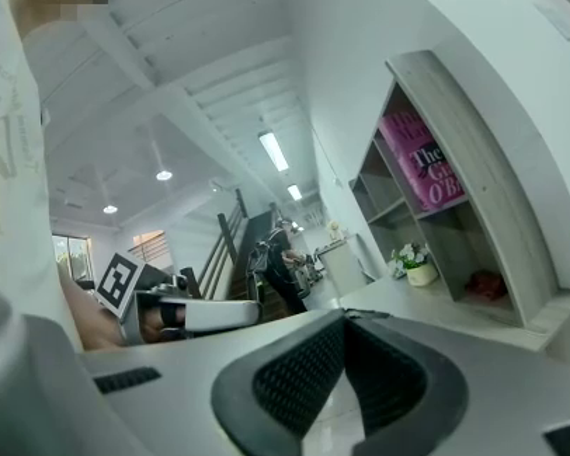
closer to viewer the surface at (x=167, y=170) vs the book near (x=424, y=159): book near (x=424, y=159)
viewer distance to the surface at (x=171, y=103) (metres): 1.73
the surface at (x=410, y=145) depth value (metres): 0.39
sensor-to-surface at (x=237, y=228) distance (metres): 4.97
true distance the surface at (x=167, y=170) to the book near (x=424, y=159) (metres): 3.20
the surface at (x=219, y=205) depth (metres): 4.76
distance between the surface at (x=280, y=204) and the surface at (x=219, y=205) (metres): 1.38
